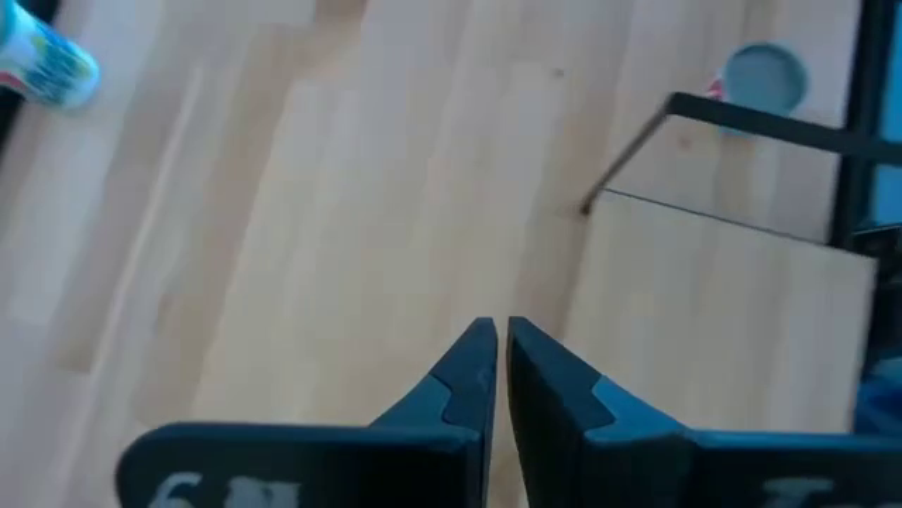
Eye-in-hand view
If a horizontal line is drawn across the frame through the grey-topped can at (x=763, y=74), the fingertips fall below it.
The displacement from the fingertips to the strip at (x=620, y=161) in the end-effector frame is 89 mm right, 16 mm up and 181 mm forward.
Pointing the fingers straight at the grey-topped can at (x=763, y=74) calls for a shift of 237 mm right and 70 mm up.
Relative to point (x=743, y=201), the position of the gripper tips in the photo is lower.
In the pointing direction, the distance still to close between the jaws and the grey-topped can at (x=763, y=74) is 296 mm.
